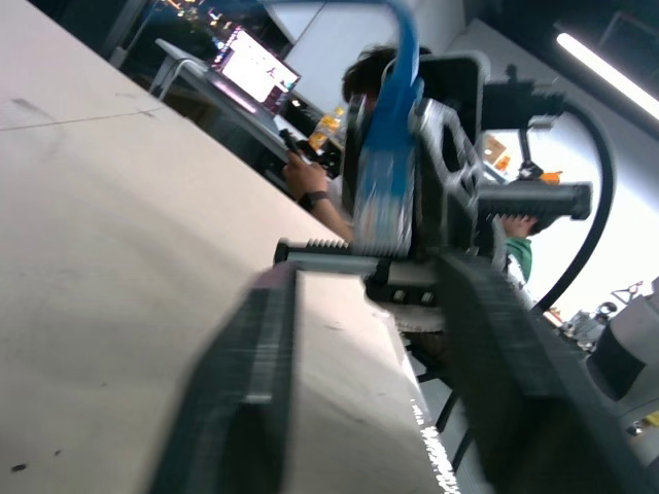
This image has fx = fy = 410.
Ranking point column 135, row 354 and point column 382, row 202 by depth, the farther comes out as point column 135, row 354.
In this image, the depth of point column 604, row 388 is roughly 0.288 m.
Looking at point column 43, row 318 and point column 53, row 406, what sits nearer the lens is point column 53, row 406.
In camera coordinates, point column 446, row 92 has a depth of 0.157 m.
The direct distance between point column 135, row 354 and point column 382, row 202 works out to 0.137 m.
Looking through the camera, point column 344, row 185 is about 0.129 m away.
